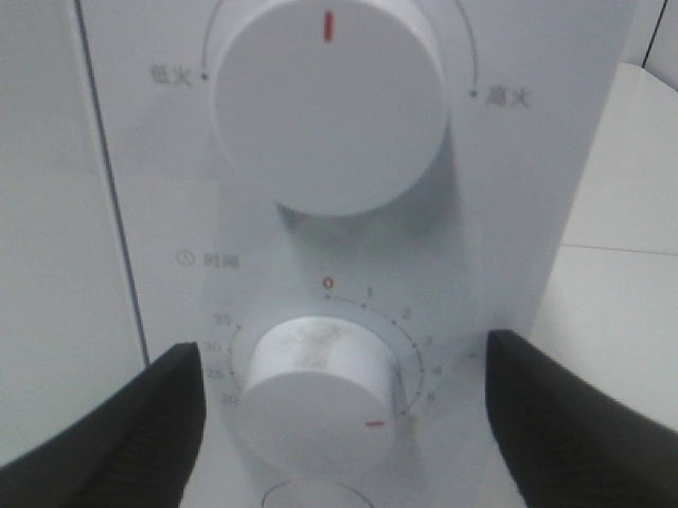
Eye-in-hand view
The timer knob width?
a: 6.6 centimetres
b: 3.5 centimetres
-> b
